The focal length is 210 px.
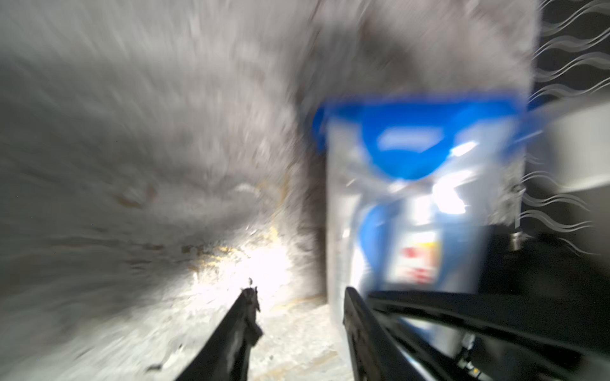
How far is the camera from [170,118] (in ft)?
0.33

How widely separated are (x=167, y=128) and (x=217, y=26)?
5.5 centimetres

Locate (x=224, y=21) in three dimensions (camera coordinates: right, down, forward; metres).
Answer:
(-0.040, -0.077, 0.111)

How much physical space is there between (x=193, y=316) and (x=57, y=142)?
0.315 ft

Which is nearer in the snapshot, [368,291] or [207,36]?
[207,36]

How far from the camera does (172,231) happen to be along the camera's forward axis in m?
0.11

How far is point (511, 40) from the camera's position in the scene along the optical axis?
348mm

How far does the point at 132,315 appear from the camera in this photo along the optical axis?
0.10 m

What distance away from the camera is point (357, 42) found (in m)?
0.16

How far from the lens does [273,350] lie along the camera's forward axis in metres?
0.15

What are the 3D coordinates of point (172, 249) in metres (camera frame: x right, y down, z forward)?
(-0.064, 0.032, 0.107)

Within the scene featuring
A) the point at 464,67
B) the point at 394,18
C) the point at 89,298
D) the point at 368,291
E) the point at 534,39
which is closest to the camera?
the point at 89,298

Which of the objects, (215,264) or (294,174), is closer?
(215,264)

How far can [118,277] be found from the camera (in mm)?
96

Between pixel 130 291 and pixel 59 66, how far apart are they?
0.302 feet

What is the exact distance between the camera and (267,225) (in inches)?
5.31

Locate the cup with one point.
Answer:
(340, 230)

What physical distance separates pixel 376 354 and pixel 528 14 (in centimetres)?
60.1
